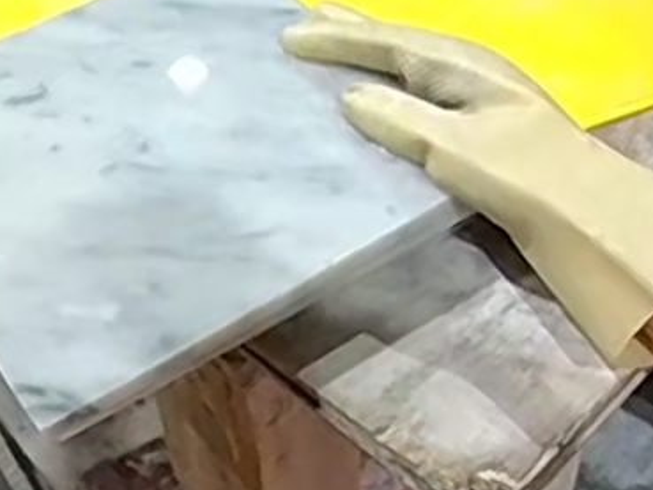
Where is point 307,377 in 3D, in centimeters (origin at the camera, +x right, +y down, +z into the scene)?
(-0.7, 5.0, 42.4)

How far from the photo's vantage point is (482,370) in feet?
1.39

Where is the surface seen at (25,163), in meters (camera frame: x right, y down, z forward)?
(-0.121, -0.033, 0.446)

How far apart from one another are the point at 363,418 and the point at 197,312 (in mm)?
73

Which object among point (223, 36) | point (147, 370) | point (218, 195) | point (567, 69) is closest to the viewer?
point (147, 370)

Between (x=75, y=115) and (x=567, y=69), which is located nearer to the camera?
(x=75, y=115)

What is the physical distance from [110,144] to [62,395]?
0.12m

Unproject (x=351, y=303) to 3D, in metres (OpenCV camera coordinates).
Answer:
(0.010, 0.023, 0.443)

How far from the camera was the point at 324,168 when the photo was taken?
0.43 meters

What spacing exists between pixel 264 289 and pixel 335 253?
2.9 cm

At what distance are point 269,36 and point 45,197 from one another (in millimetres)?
127

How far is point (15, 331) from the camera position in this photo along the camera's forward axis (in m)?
0.39

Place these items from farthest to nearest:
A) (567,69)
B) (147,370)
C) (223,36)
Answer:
(567,69)
(223,36)
(147,370)

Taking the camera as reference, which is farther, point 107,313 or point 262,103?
point 262,103

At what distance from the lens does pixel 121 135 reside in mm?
453

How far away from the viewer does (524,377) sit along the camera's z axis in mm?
423

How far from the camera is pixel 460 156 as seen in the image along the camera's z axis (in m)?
0.41

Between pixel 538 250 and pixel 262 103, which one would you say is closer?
pixel 538 250

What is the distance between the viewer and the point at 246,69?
0.48 metres

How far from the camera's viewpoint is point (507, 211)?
0.41 meters

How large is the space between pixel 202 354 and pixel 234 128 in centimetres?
10.8

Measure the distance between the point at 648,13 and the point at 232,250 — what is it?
26.1cm

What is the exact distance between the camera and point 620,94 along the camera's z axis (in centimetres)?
53.6
